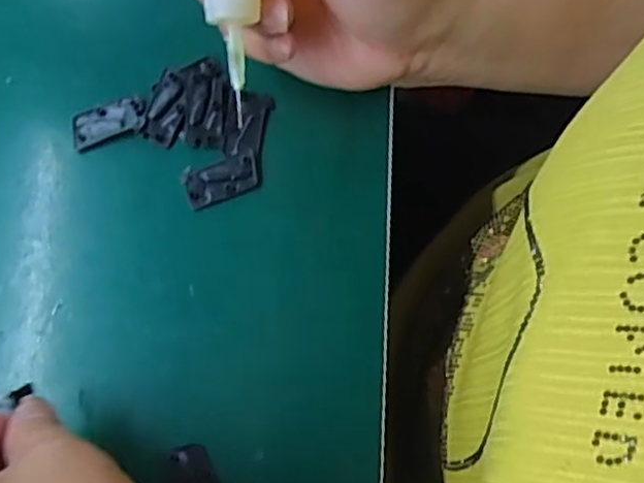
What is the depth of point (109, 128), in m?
0.302
